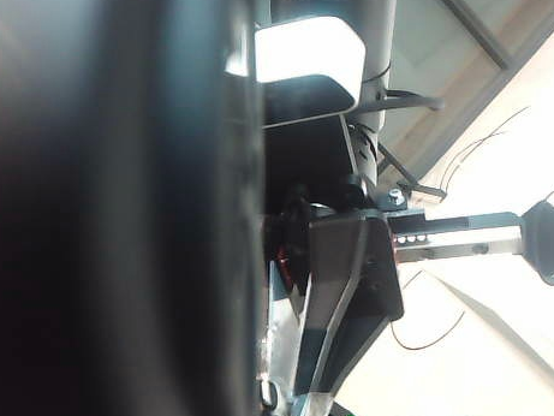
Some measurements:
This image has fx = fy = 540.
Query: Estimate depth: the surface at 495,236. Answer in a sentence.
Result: In camera coordinates, the surface at 495,236 has a depth of 8.9 inches.
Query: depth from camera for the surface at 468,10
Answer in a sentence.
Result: The surface at 468,10 lies at roughly 76.7 inches from the camera.
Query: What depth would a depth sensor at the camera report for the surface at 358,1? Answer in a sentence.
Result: By my estimate, the surface at 358,1 is 9.4 inches from the camera.
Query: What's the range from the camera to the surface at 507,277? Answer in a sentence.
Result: The depth at the surface at 507,277 is 27.1 inches.
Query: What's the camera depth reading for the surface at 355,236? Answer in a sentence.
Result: Along the camera's viewing axis, the surface at 355,236 is 8.3 inches out.
